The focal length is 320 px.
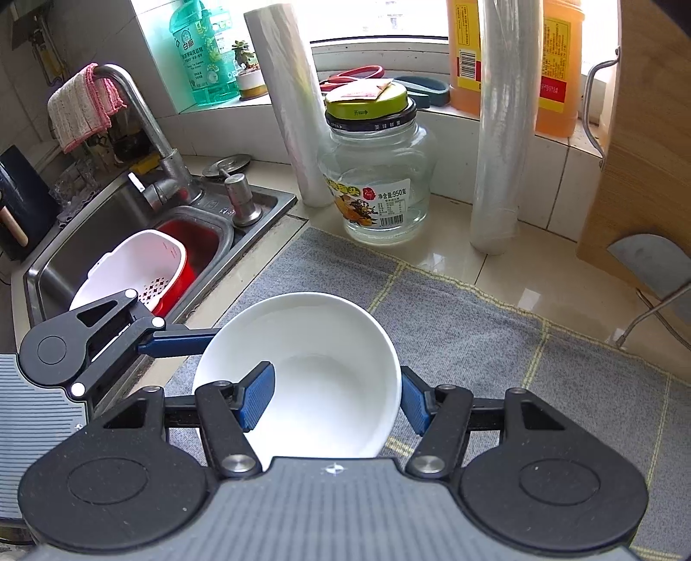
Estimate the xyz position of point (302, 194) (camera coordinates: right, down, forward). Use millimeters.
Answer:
(-40, -126, 388)

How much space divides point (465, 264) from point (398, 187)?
100mm

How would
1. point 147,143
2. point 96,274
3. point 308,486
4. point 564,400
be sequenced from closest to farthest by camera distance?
point 308,486 < point 564,400 < point 96,274 < point 147,143

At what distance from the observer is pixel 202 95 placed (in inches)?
19.16

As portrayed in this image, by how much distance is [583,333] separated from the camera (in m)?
0.219

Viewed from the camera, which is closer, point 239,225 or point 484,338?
point 484,338

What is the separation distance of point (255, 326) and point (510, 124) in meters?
0.226

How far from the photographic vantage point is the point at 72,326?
0.420ft

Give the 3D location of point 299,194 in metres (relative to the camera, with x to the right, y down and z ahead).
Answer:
(-0.046, -0.134, 0.413)

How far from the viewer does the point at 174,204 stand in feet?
1.562

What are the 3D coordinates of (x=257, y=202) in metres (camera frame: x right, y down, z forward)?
(-0.109, -0.131, 0.432)

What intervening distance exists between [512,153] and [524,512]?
249mm

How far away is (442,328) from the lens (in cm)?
25.3

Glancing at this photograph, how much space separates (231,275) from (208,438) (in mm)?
299

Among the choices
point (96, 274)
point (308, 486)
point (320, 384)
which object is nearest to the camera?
point (308, 486)

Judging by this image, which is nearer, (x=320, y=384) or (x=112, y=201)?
(x=320, y=384)

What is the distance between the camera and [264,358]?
0.166 metres

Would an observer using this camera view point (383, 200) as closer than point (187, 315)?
Yes

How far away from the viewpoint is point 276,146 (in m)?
0.457

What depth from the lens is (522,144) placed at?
0.647 ft

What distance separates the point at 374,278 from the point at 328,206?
0.132 meters

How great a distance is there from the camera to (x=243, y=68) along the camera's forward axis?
417 millimetres

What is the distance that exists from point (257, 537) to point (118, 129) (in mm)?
935
